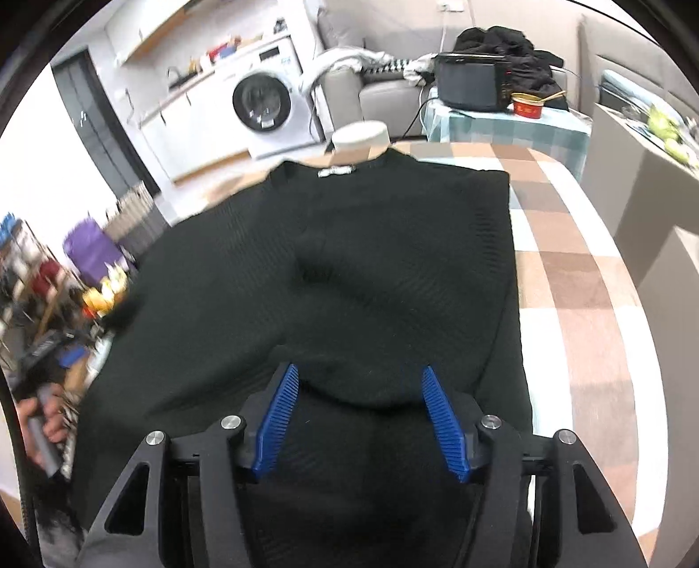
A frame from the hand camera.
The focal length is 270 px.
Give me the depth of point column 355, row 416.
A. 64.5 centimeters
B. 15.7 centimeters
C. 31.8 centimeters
B
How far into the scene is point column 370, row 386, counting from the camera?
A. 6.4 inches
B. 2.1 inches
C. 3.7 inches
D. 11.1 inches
A
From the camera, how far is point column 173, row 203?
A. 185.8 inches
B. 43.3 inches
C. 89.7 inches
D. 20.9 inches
C
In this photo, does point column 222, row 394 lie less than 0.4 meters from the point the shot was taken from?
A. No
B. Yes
B
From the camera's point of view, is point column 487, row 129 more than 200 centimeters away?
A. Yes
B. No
B
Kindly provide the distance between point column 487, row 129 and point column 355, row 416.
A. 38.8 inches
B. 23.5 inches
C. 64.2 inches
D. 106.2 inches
A
